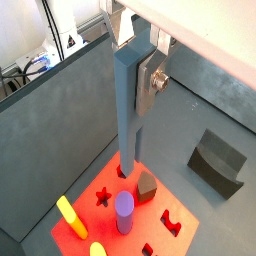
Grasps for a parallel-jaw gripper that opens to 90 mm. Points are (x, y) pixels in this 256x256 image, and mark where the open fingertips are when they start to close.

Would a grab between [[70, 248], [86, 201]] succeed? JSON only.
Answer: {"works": true}

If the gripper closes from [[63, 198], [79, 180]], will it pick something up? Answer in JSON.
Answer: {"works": false, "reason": "finger_hits_object"}

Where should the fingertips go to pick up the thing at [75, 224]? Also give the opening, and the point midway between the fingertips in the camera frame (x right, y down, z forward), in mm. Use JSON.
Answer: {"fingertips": [[62, 227], [80, 206]], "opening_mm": 38, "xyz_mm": [-96, 118, 281]}

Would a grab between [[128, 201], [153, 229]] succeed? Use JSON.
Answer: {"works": false, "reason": "finger_hits_object"}

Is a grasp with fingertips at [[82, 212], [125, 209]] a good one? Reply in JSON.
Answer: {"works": false, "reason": "finger_hits_object"}

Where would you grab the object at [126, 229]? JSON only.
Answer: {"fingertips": [[109, 211], [139, 210]]}

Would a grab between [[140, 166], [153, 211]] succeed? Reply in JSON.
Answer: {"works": true}

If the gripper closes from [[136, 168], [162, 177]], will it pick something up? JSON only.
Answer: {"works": false, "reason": "slips"}

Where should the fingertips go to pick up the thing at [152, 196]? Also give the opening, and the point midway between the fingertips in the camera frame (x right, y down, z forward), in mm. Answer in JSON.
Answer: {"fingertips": [[133, 184], [160, 194]], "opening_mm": 63, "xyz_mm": [49, 103, 356]}

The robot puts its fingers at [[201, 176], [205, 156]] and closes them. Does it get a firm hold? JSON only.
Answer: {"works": true}

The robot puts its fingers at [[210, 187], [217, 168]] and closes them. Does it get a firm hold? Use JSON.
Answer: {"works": true}

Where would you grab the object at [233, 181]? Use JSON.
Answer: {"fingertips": [[202, 180], [210, 161]]}

